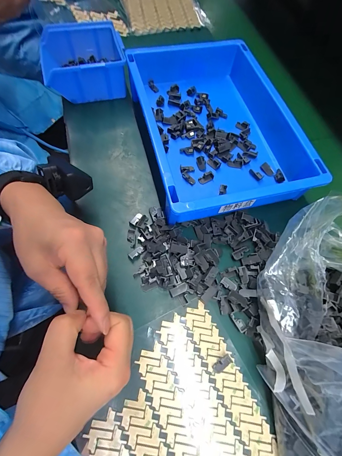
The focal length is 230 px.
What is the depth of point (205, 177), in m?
0.330
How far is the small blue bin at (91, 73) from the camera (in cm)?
39.6
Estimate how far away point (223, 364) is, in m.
0.249
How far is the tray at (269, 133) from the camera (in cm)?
35.0
